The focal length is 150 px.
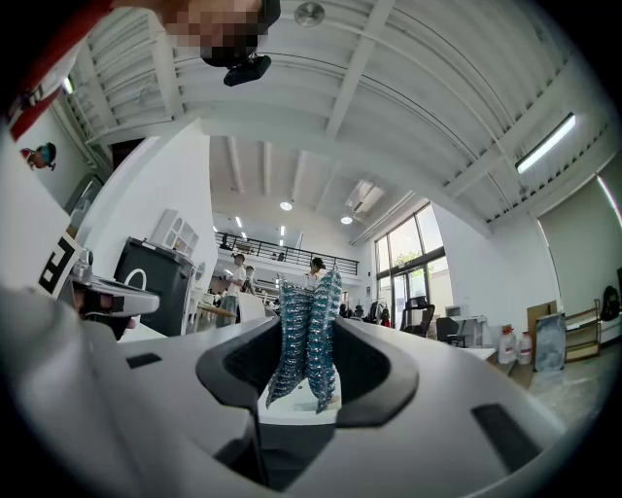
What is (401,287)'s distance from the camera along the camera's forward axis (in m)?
4.629

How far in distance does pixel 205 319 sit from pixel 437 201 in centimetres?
572.5

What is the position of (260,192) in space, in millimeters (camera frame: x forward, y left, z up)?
(6793, 2512, 2781)

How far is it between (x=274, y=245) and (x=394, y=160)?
5.851m

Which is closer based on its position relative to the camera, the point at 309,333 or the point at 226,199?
the point at 309,333

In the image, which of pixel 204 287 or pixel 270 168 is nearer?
pixel 204 287

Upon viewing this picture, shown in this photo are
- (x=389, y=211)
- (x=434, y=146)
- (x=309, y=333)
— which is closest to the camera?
(x=309, y=333)

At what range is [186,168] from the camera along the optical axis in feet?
6.424

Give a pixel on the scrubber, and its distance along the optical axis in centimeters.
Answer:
[304,337], 8.9 centimeters

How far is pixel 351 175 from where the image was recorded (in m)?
5.039

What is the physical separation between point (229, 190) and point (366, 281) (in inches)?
306.08

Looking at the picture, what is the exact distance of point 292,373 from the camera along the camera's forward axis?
78 mm

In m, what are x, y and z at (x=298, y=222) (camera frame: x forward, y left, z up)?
(6.760, 0.605, 1.217)

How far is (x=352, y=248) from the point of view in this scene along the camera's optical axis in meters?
6.914

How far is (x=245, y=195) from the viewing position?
259.83 inches

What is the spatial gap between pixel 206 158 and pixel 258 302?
10.656ft

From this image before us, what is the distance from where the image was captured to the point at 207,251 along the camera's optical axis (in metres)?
3.390

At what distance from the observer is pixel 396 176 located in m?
1.478
